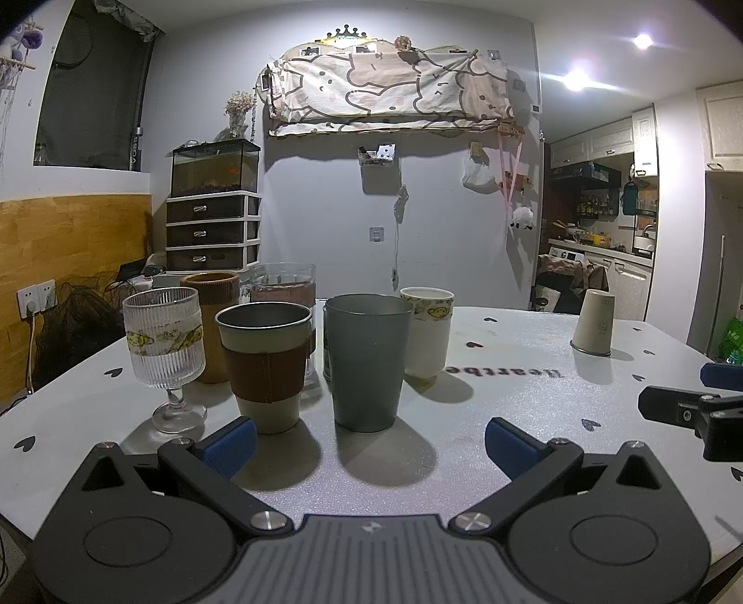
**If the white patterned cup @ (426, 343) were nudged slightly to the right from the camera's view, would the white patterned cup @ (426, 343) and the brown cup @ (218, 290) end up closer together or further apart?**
further apart

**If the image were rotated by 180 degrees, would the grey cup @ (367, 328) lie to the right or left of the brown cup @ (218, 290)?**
left

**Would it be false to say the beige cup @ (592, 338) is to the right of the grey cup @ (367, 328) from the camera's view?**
no

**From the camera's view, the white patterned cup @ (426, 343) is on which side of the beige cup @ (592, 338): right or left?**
left

